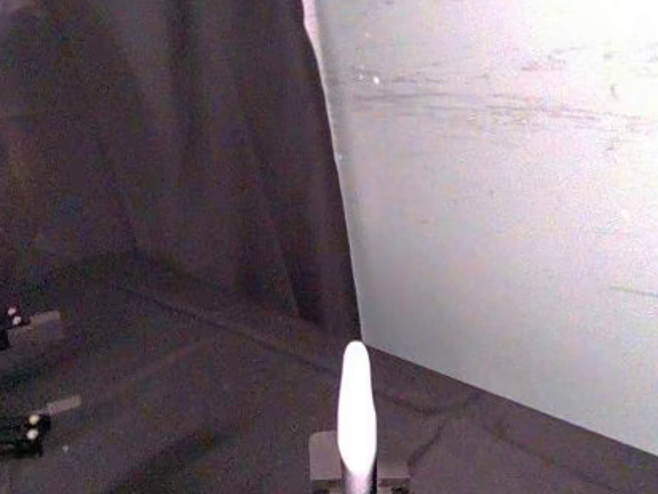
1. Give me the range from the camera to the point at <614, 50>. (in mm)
611mm
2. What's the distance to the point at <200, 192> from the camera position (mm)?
893mm
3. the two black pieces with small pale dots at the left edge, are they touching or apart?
They're apart, one above the other with a gap between.
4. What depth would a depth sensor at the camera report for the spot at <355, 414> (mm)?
151mm
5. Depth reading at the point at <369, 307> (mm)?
1005mm
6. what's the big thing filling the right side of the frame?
a pale, scuffed flat panel
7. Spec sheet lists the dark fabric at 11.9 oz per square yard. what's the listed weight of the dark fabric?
It's listed at 11.9 oz per square yard.
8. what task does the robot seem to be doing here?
Can't tell for sure, but it may be doing something with a long white object near a scuffed pale panel.
